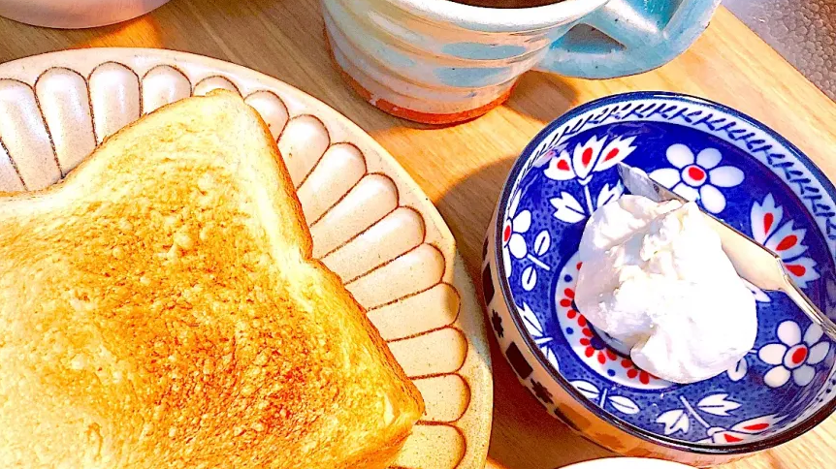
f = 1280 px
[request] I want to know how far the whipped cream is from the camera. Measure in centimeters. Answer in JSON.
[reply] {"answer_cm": 31.0}
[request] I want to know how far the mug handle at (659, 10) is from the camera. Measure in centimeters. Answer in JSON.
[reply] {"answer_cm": 32.8}
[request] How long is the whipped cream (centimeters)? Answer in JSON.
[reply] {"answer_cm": 5.0}
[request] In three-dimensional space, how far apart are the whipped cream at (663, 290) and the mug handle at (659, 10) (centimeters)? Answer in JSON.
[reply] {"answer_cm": 7.4}
